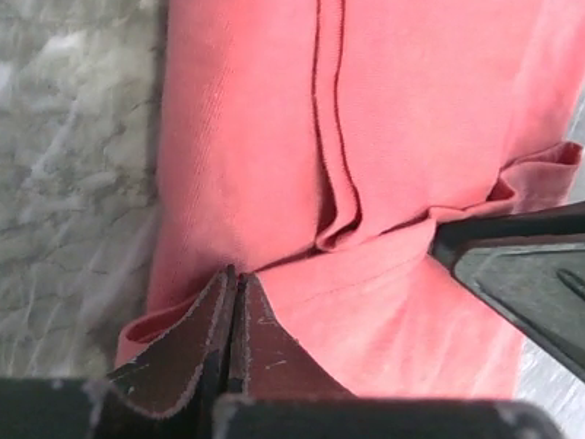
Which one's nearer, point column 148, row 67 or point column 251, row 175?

Point column 148, row 67.

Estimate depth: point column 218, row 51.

Around 0.124 metres.

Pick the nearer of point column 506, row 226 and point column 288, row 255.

Point column 288, row 255.

